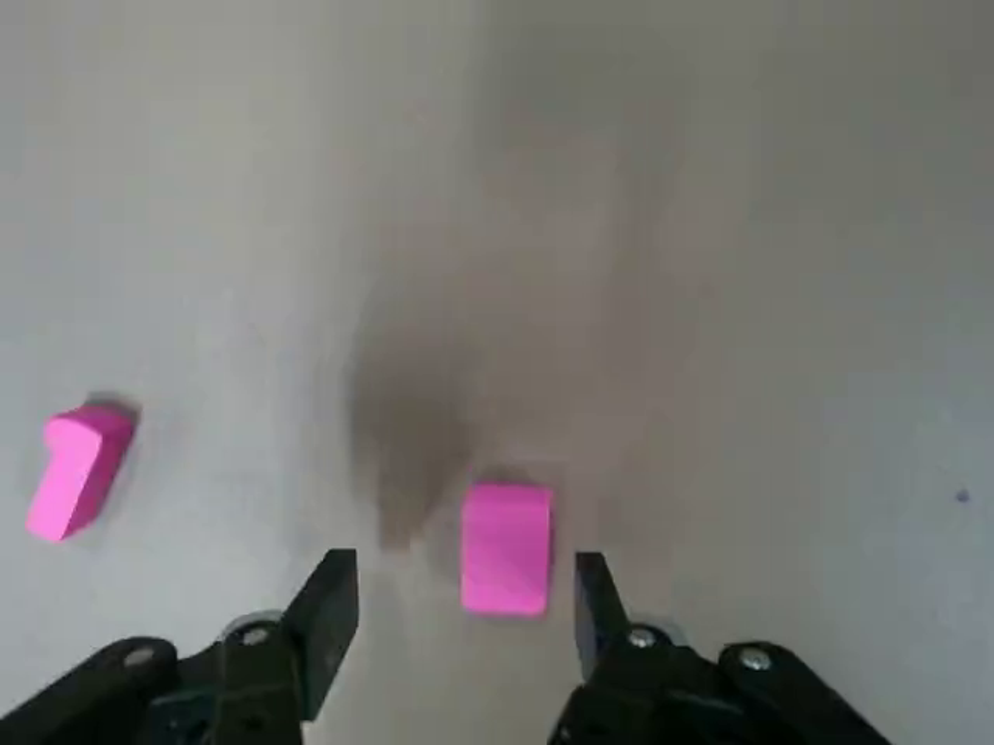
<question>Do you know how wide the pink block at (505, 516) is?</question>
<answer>0.022 metres or so.</answer>
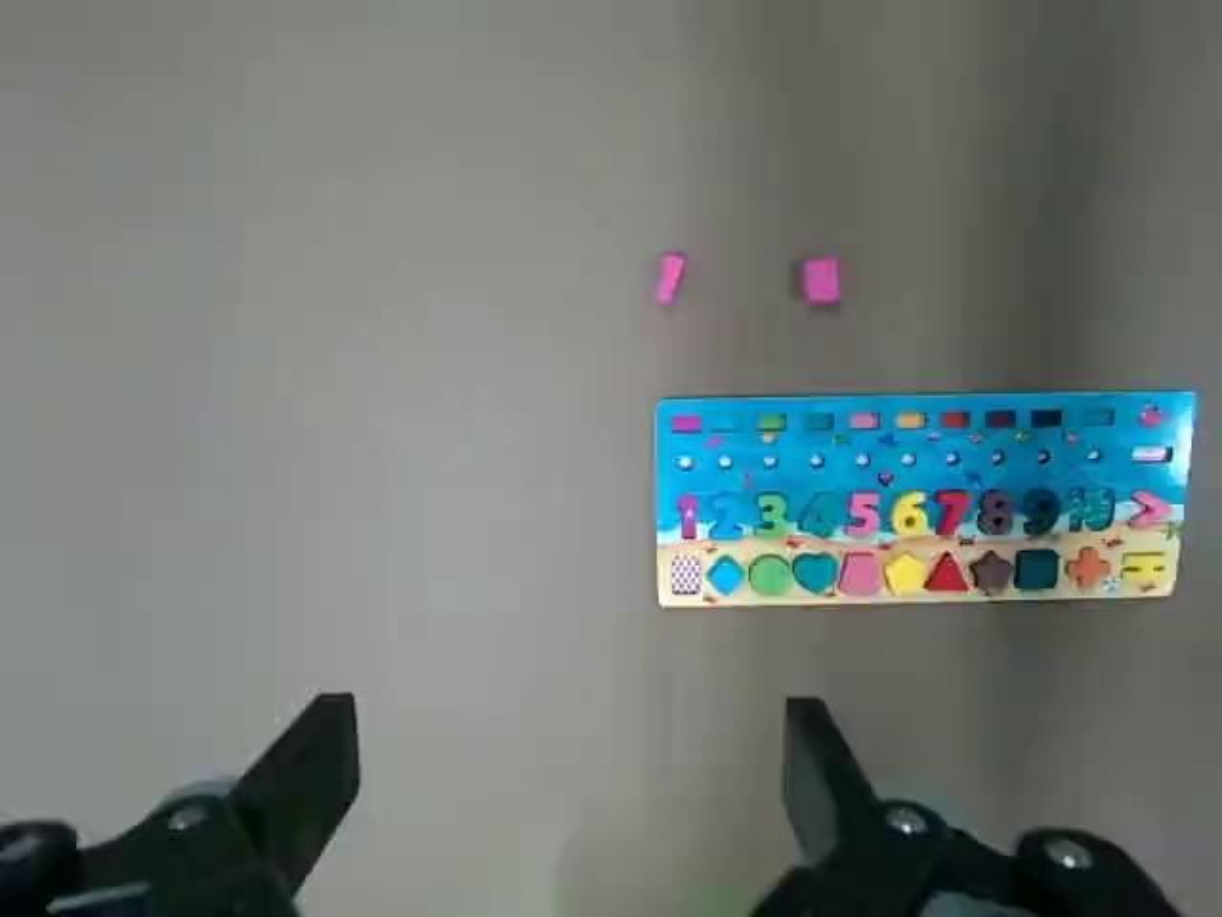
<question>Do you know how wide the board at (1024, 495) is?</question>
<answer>0.178 metres or so.</answer>
